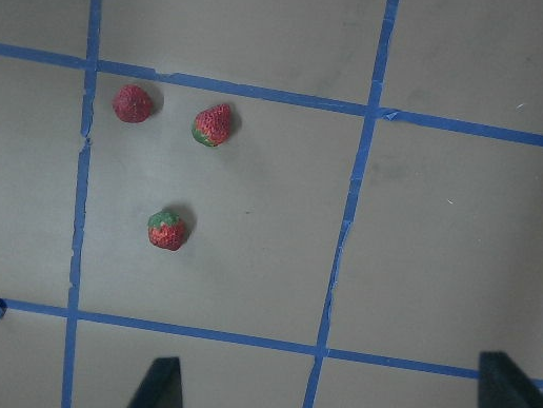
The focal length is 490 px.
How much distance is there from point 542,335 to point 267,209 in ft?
0.972

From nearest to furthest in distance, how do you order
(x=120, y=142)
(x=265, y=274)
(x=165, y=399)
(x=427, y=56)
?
(x=165, y=399) < (x=427, y=56) < (x=120, y=142) < (x=265, y=274)

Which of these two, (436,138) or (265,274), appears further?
(265,274)

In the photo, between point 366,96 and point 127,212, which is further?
point 127,212

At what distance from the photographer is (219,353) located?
487mm

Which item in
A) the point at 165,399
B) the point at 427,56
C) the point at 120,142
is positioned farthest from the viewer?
the point at 120,142

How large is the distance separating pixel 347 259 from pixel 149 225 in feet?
0.598

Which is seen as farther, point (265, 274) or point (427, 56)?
point (265, 274)

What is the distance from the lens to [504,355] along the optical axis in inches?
5.54

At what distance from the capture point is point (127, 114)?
39.9 cm

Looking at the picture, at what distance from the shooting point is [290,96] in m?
0.419

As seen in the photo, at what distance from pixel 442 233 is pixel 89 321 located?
0.346 metres

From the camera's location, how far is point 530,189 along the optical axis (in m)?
0.432

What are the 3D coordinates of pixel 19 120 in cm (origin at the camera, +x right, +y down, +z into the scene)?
(-22.0, -7.3, 43.3)

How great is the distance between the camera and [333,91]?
1.366ft

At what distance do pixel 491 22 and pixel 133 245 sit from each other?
0.370 meters

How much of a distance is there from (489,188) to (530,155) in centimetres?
4.5

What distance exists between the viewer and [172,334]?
484mm

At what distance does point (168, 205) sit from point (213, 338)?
0.140 metres

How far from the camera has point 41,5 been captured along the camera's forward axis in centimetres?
40.7

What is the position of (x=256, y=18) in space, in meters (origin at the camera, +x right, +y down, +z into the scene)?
(-0.013, -0.154, 0.403)

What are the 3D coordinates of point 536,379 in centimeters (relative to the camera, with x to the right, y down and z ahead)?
(26.5, 17.5, 48.3)

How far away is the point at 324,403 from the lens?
1.635 ft
